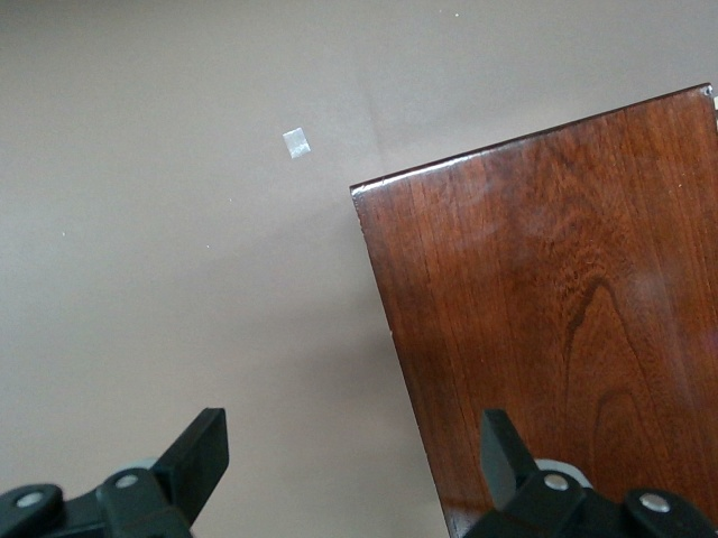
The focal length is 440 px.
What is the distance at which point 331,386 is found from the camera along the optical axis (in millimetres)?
556

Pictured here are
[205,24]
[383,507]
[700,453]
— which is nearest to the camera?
[700,453]

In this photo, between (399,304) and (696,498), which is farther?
(696,498)

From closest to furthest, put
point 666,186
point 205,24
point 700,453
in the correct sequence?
1. point 666,186
2. point 700,453
3. point 205,24

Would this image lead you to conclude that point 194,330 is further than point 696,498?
Yes

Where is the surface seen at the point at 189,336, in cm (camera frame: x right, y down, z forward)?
(-22.1, 8.0, 55.3)

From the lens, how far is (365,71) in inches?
19.47

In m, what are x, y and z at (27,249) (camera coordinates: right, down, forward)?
(-0.422, -0.031, 0.542)

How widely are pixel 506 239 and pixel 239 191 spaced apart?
0.33m

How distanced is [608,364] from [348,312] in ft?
0.97

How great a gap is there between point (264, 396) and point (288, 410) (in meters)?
0.04

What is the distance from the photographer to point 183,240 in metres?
0.53

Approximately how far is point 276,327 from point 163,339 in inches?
5.85

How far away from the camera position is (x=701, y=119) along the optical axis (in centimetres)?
29.7

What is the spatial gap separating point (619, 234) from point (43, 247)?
63.0cm

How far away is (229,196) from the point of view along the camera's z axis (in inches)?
20.57

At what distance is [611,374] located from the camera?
0.33 m

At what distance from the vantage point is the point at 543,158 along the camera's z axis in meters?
0.30

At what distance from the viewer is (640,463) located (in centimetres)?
34.4

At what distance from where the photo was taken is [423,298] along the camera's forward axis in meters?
0.32

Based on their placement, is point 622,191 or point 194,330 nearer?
point 622,191

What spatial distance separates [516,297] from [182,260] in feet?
1.32

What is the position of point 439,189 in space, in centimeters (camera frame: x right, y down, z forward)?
(5.5, -6.0, 31.0)
